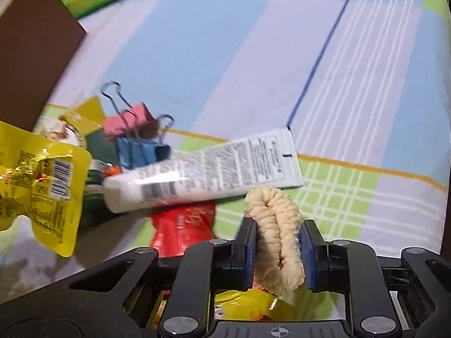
Input: Shove the red snack packet at [180, 226] toward the yellow packet at [37, 176]: does it go right or left in this picture?
Output: left
Input: With pixel x growing to the right, is the x of the yellow packet at [37, 176] minus the x of the red snack packet at [180, 226] negative or positive?
Output: negative
